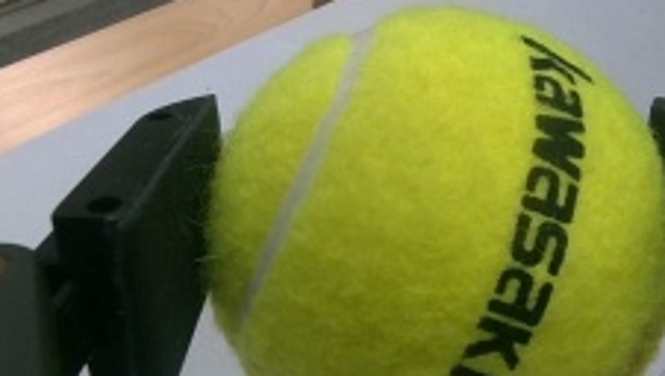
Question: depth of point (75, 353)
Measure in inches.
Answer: Maybe 3.2 inches.

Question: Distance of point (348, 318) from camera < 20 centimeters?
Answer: Yes

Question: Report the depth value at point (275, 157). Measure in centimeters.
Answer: Approximately 8.4 centimeters.

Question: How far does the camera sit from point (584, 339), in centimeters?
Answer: It's 7.6 centimeters away.

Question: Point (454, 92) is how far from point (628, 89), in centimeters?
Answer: About 35.2 centimeters apart.

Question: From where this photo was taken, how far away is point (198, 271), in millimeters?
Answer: The camera is 99 millimeters from point (198, 271).

